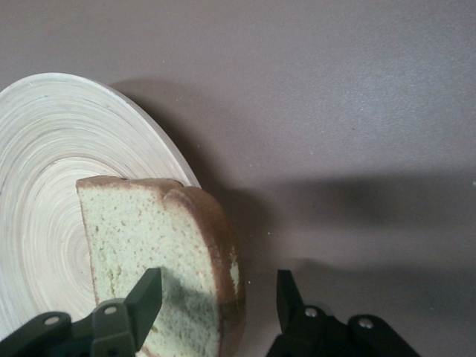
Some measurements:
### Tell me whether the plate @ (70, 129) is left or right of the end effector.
left

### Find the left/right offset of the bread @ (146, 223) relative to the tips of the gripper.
4.1 centimetres left

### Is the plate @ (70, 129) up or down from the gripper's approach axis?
up

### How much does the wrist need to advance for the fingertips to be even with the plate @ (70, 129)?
7.1 centimetres

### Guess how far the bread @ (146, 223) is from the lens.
16.0 centimetres

